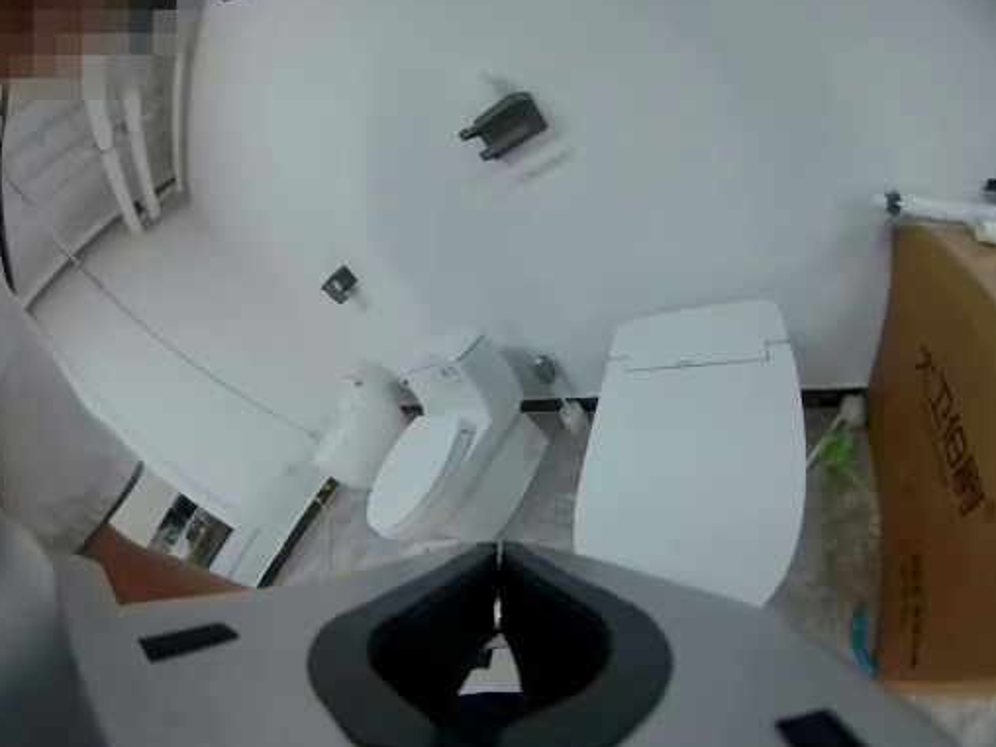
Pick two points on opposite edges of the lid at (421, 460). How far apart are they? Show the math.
Real size ≈ 45.5 cm
Edge pixels: (371, 523), (457, 416)
Size in pixels = √((457 − 371)² + (523 − 416)²) = 137 px
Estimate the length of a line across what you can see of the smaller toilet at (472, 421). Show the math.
Real size ≈ 66.9 cm
Edge pixels: (440, 534), (494, 345)
Size in pixels = √((494 − 440)² + (534 − 345)²) = 197 px
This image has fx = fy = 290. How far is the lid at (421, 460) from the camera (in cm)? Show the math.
Distance from the camera = focal length × real size ÷ size in pixels = 290 × 45.5 ÷ 137 = 96.3 cm
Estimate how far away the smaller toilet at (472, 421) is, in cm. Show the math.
Distance from the camera = focal length × real size ÷ size in pixels = 290 × 66.9 ÷ 197 = 98.5 cm
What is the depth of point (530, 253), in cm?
84.4
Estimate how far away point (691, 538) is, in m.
0.365
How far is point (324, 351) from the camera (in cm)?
219.5
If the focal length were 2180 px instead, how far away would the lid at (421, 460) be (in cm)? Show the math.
Distance from the camera = focal length × real size ÷ size in pixels = 2180 × 45.5 ÷ 137 = 724.0 cm
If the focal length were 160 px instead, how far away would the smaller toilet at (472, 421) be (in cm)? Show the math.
Distance from the camera = focal length × real size ÷ size in pixels = 160 × 66.9 ÷ 197 = 54.3 cm
